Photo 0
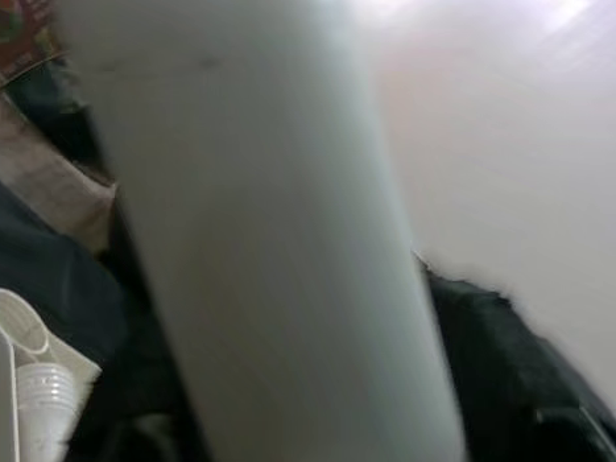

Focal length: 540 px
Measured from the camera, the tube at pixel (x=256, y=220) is 5 centimetres away.
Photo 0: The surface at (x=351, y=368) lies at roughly 6 centimetres from the camera.
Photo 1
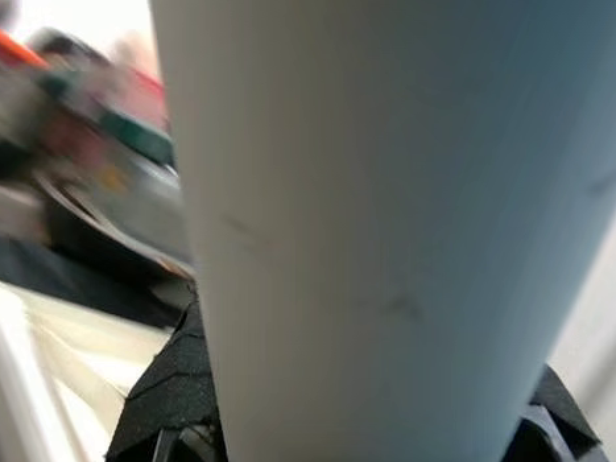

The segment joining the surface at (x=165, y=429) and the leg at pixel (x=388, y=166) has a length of 5 centimetres.
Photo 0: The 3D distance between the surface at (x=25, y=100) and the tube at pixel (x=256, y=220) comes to 93 centimetres.
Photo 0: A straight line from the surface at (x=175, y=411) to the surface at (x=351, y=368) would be 2 centimetres long.
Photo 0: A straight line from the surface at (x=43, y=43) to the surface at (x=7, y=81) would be 8 centimetres long.
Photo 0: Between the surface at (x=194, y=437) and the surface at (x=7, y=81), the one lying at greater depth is the surface at (x=7, y=81).
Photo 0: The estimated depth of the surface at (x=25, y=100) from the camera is 84 centimetres.
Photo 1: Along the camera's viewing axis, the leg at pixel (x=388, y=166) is 5 centimetres out.
